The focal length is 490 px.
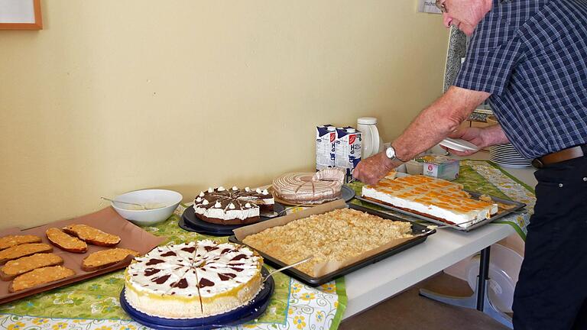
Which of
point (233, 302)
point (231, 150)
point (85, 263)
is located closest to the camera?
point (233, 302)

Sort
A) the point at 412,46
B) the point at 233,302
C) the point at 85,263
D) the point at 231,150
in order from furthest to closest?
the point at 412,46
the point at 231,150
the point at 85,263
the point at 233,302

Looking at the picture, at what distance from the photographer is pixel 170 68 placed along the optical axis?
5.10 feet

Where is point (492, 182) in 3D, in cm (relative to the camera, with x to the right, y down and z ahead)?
(81, 7, 199)

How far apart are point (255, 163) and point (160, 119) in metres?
0.44

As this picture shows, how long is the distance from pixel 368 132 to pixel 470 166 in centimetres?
54

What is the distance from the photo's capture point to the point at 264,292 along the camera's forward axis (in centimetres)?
101

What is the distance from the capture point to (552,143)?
1.34 m

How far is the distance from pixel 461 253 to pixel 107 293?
939mm

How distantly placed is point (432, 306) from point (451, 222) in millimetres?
1343

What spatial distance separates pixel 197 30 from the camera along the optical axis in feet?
5.22

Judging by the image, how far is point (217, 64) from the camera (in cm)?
166

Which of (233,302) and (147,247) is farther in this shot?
(147,247)

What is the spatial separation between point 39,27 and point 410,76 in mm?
1710

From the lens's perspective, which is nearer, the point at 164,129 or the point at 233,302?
the point at 233,302

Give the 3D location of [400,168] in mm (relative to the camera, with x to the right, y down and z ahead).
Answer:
(469, 15, 2143)

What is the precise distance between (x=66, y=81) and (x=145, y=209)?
1.40ft

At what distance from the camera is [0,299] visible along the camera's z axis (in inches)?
38.2

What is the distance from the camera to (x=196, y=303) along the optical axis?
2.96 ft

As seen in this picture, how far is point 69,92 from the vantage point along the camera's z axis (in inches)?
54.2

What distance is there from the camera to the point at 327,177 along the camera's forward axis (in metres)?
1.77

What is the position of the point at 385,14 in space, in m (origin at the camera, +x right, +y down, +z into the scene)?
(0.42, -0.68, 2.21)

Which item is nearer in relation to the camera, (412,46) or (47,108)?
(47,108)
